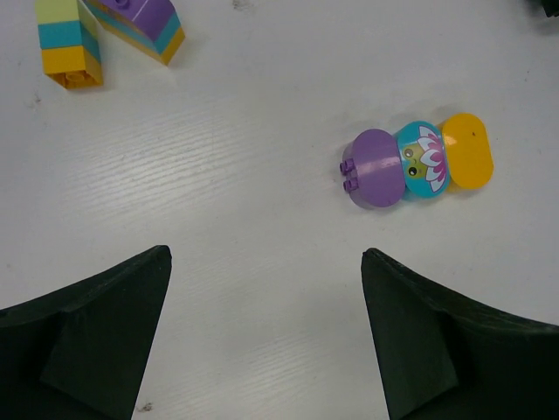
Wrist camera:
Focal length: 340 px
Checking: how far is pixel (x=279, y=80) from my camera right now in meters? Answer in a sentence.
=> The scene depth at pixel (x=279, y=80) is 0.299 m.
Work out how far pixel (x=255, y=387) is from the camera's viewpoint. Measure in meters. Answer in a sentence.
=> The distance from the camera to pixel (x=255, y=387) is 0.289 m.
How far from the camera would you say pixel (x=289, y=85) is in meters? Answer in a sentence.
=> The camera sees pixel (x=289, y=85) at a depth of 0.299 m.
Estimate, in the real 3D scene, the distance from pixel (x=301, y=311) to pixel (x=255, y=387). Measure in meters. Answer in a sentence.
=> A string stretched from pixel (x=301, y=311) to pixel (x=255, y=387) would measure 0.075 m.
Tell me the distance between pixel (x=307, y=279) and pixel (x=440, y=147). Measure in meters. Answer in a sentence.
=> From pixel (x=307, y=279) to pixel (x=440, y=147) it is 0.154 m.
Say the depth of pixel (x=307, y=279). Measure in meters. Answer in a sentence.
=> From the viewpoint of this photo, pixel (x=307, y=279) is 0.294 m away.
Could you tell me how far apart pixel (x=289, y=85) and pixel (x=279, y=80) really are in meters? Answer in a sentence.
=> The distance separating pixel (x=289, y=85) and pixel (x=279, y=80) is roughly 0.010 m.
